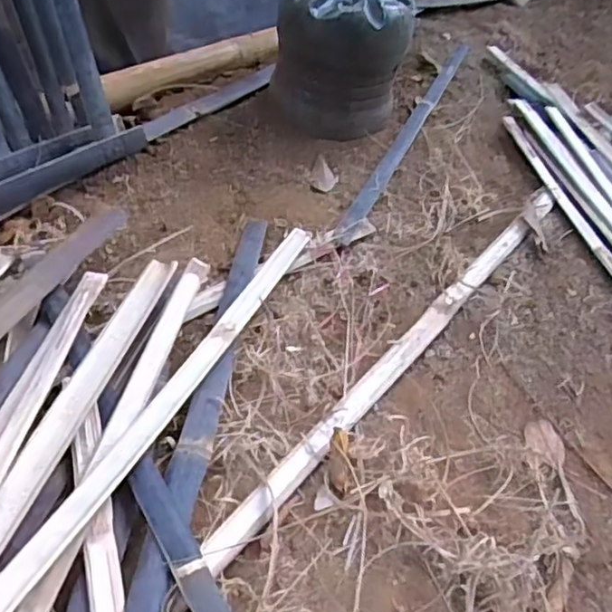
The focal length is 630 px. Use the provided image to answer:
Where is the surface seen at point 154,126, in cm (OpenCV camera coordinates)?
(-27.0, -32.0, 111.9)

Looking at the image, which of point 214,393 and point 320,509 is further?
point 214,393

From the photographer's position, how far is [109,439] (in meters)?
0.664

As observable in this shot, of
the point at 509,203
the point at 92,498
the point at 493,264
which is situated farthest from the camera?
the point at 509,203

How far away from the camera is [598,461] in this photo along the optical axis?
30.36 inches

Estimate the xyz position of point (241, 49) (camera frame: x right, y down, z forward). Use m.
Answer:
(-0.139, -0.550, 1.346)

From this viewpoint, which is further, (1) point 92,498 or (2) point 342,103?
(2) point 342,103

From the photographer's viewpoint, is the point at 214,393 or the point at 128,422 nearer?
the point at 128,422

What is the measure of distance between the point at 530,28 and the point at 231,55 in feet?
2.992

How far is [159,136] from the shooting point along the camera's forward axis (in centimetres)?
111.5

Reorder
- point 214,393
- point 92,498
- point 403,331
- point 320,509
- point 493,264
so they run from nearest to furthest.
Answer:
point 92,498
point 320,509
point 214,393
point 403,331
point 493,264

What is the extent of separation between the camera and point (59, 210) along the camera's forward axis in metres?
0.962

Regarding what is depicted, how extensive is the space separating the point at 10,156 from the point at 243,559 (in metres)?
0.714

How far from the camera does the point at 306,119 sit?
3.766 ft

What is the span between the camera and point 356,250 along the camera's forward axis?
3.244ft

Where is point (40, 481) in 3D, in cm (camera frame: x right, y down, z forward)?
(-25.6, 16.9, 60.7)

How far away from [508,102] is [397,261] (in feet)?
1.914

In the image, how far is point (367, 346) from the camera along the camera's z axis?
33.41 inches

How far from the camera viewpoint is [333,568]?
633 millimetres

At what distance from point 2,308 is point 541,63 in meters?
1.431

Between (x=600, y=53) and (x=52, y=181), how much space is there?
1474 millimetres

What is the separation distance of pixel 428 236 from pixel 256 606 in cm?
64.0

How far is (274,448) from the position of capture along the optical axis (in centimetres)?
71.9
